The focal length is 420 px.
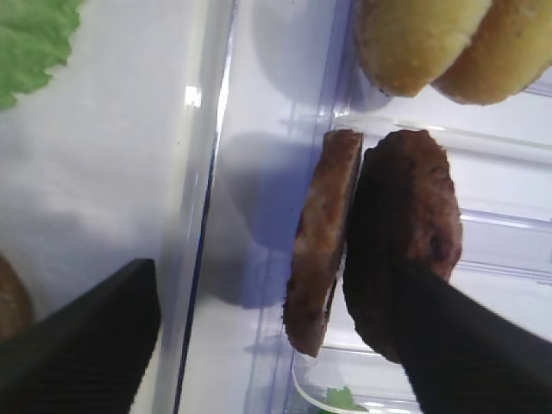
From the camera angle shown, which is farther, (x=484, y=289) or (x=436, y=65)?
(x=484, y=289)

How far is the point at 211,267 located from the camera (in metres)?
0.224

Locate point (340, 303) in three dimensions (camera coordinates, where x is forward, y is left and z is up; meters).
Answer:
(0.234, -0.034, -0.061)

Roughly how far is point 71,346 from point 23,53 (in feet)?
0.581

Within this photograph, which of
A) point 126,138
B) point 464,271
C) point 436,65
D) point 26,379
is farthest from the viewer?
point 464,271

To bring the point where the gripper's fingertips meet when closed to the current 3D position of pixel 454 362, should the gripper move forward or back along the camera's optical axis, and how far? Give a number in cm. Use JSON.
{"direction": "back", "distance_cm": 3.4}

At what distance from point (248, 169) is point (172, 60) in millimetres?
65

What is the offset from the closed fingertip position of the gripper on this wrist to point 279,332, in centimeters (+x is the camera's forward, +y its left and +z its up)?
(11.3, -0.1, -4.3)

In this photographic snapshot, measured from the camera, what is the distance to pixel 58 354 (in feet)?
0.232

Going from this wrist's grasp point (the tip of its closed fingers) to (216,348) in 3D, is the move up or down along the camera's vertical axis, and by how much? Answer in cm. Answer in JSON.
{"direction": "down", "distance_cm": 5.1}

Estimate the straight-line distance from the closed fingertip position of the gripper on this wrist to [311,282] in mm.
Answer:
20

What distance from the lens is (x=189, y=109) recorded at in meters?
0.213

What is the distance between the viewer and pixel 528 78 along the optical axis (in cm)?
14.7

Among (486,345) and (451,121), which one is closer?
(486,345)

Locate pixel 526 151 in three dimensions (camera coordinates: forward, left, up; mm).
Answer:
(235, -137, 24)

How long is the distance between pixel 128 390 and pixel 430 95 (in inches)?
7.79

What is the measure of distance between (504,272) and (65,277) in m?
0.239

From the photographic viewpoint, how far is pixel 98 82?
207 millimetres

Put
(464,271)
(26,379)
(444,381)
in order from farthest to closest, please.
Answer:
1. (464,271)
2. (444,381)
3. (26,379)

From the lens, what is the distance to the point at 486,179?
235 millimetres

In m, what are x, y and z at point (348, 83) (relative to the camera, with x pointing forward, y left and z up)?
(0.221, -0.037, 0.058)

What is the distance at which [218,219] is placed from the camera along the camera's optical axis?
0.222m

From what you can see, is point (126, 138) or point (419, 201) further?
point (126, 138)

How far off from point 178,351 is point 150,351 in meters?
0.120

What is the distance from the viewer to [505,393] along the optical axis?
0.217ft

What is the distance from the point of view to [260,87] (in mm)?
217

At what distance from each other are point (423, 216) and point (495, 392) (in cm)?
7.5
